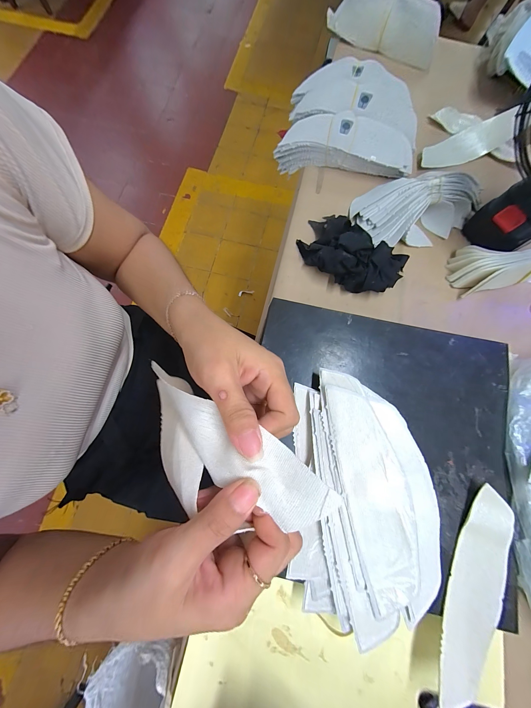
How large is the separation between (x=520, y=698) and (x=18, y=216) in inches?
23.79

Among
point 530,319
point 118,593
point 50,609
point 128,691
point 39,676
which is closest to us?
point 118,593

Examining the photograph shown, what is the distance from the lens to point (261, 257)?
1.20 m

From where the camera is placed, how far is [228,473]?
0.15m

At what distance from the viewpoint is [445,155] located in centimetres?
42.0

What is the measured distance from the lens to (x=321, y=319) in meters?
0.31

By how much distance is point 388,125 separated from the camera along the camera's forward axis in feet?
1.19

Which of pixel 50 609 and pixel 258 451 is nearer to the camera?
pixel 258 451

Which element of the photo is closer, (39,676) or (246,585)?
(246,585)

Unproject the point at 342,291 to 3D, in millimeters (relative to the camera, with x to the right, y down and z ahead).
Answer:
(112, -90, 348)

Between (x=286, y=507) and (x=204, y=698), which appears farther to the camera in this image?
(x=204, y=698)

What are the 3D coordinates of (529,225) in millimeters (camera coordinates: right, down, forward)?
(341, -166, 311)

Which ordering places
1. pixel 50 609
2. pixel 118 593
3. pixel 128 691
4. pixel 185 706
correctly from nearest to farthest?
pixel 118 593 → pixel 50 609 → pixel 185 706 → pixel 128 691

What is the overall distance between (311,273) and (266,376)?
0.24m

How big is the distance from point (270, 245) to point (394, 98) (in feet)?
2.81

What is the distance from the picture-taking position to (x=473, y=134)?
0.41 meters

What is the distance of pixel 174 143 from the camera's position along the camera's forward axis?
1489mm

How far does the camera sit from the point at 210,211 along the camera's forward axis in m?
1.25

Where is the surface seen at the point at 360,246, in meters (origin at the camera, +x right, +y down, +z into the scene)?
(0.125, -0.141, 0.315)

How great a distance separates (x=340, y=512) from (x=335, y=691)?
18.0 centimetres

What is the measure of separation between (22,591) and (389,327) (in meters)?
0.44

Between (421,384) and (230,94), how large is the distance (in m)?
2.01

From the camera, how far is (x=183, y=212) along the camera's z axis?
4.212 feet
